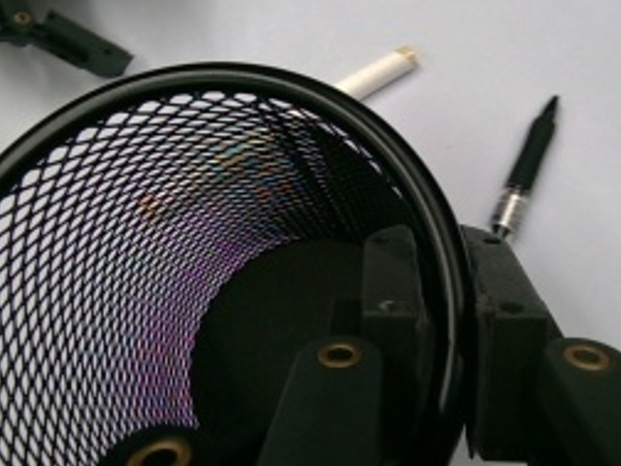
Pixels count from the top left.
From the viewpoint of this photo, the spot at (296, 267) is 20.4 cm away.
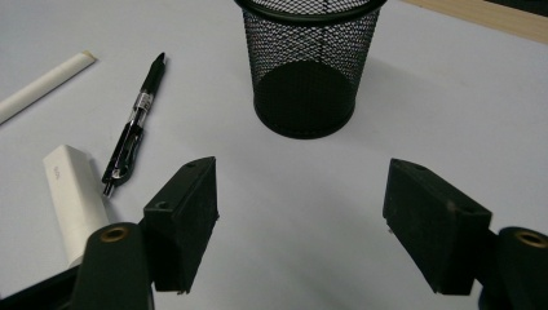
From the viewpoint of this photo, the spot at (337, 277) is 16.0 cm away.
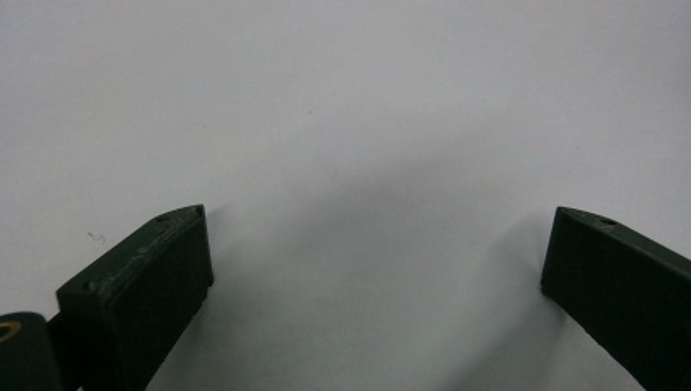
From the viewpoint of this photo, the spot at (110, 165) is 11.8 cm away.
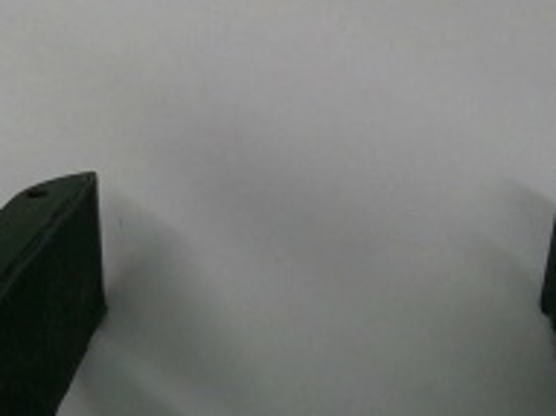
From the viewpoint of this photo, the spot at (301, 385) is 9.7 cm away.
